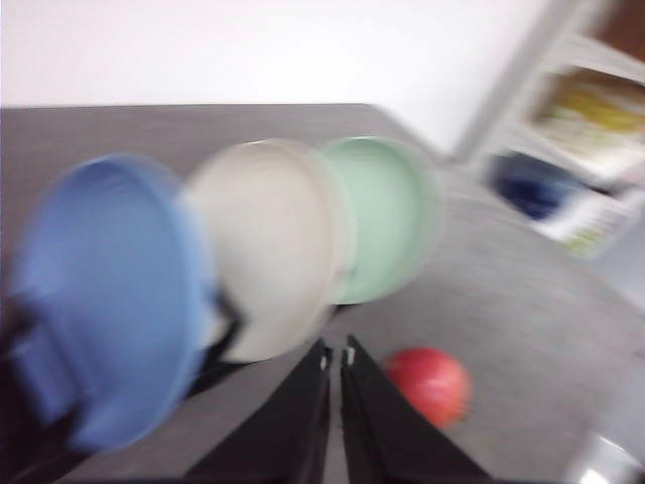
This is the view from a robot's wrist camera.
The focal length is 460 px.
Pixel x=354, y=386 lies at roughly 96 mm from the camera.
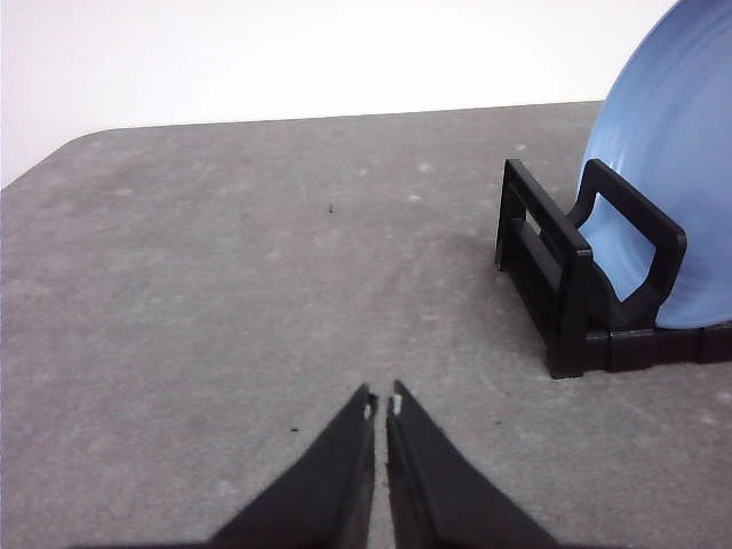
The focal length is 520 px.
Pixel x=458, y=301 lies at roughly 343 mm from the camera.
